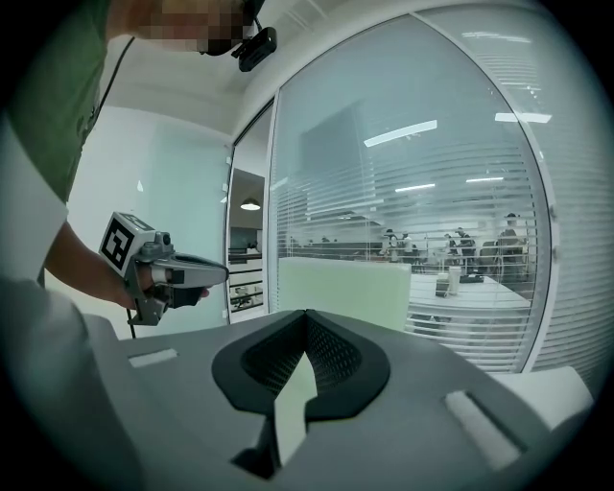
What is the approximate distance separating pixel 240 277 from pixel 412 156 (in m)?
2.077

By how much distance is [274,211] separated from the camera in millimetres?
750

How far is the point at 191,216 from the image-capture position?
1.180m

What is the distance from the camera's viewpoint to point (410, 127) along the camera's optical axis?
12.59 inches

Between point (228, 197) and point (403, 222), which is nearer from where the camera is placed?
point (403, 222)

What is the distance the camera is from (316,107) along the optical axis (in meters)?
0.572

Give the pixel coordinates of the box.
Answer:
[341, 292]

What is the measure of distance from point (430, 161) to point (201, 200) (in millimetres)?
1714

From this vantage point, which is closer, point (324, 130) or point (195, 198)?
point (324, 130)

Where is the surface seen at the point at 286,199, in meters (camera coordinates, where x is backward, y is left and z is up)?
(-0.693, 0.106, 0.197)

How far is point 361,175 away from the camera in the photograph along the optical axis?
0.443 metres

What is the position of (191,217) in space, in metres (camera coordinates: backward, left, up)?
(-1.182, 1.137, 0.221)

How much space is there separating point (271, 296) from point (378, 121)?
3.013 feet

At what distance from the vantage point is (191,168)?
115.6 cm

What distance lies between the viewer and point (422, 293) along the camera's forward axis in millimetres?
316

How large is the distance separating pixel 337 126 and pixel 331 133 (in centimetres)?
4.0

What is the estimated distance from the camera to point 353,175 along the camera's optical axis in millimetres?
462

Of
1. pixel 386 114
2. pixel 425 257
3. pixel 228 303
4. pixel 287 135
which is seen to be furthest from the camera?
pixel 228 303
